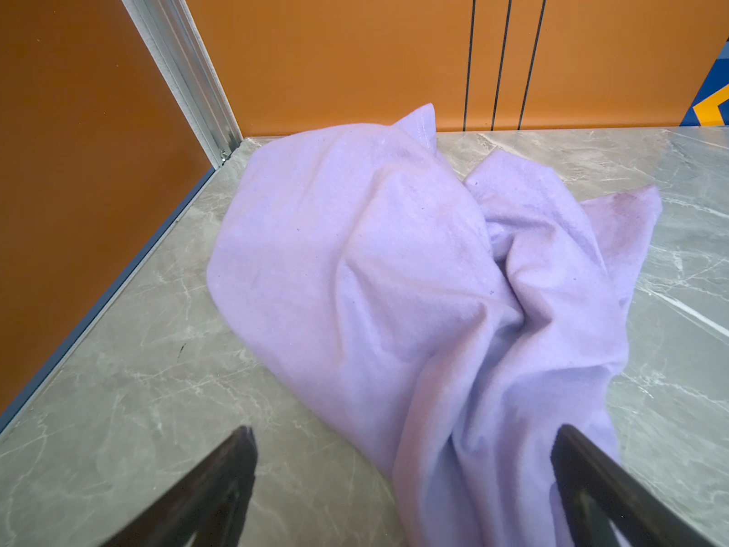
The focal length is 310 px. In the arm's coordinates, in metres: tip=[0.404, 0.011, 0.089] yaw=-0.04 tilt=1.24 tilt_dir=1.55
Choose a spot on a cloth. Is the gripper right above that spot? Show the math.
Cloth: pixel (428, 299)
Spot straight below the gripper: (409, 478)
Error right in the picture ≈ 0.012 m
Error up in the picture ≈ 0.072 m
Picture right, in the arm's axes = (cos(yaw), sin(yaw)) = (cos(-0.04), sin(-0.04)) = (0.999, -0.040)
Picture up, in the arm's axes = (-sin(yaw), cos(yaw)) = (0.040, 0.999)
Move = error right × picture right + error up × picture up = 0.012 × (0.999, -0.040) + 0.072 × (0.040, 0.999) = (0.015, 0.071) m
Target = tip + move = (0.404, 0.011) + (0.015, 0.071) = (0.419, 0.082) m
Distance to move = √(0.015² + 0.071²) = 0.073 m
Lined up (within 0.02 m)? 0.073 ≥ 0.02, so no
